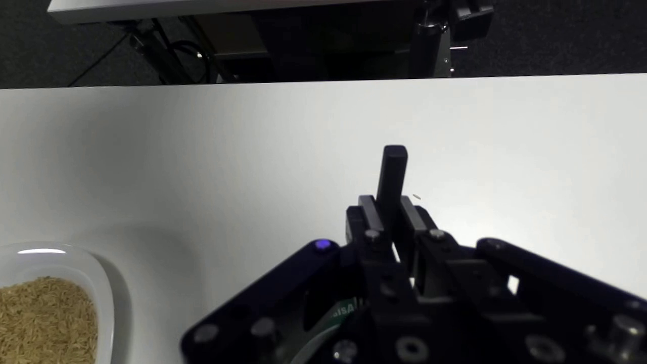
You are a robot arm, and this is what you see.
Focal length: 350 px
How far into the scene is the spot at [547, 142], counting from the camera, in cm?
30.4 cm
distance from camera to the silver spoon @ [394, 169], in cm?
15.1 cm
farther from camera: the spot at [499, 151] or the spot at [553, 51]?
the spot at [553, 51]
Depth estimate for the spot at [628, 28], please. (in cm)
109.7 cm
